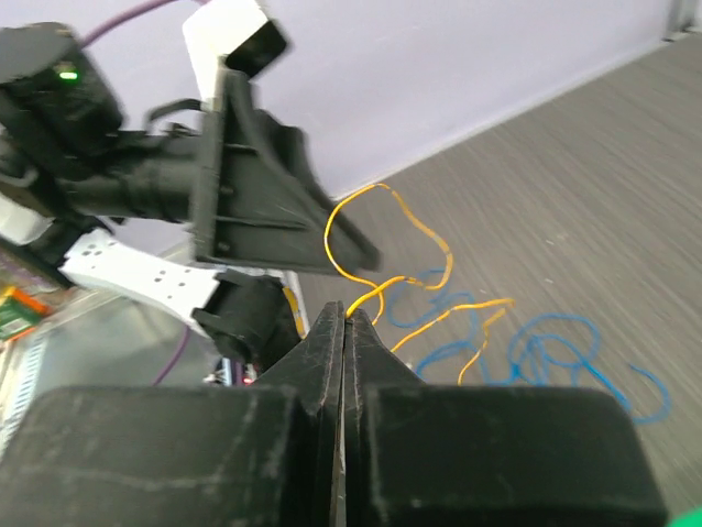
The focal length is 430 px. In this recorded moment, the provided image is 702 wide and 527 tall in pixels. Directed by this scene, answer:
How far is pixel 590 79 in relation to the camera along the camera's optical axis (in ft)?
2.159

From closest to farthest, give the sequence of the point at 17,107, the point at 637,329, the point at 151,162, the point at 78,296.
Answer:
the point at 17,107 < the point at 151,162 < the point at 637,329 < the point at 78,296

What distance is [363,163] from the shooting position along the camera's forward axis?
2.439ft

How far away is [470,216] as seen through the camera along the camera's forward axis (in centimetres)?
57.9

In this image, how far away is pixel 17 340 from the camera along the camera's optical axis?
0.767 m

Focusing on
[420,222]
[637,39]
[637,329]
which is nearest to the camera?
[637,329]

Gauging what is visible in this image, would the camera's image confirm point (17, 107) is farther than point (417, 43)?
No

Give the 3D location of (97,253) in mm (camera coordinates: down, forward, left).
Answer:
(-11, 476, 282)

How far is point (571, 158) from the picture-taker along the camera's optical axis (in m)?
0.577

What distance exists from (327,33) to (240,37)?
1.384 feet

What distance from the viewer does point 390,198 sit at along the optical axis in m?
0.652

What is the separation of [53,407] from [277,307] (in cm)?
43.0

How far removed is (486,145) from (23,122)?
1.897ft

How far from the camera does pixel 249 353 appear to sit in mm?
436

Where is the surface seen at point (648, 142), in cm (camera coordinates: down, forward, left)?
(-15.6, 55.0, -38.5)

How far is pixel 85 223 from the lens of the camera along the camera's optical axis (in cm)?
49.6

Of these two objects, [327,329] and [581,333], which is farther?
[581,333]

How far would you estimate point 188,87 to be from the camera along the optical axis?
1.934 feet

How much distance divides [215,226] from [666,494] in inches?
15.63

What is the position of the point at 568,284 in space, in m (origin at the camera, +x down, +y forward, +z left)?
(0.023, 0.472, -0.240)

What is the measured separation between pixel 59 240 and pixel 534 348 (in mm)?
531

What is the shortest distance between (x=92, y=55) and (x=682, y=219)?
0.727m

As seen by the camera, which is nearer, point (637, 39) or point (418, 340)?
point (418, 340)
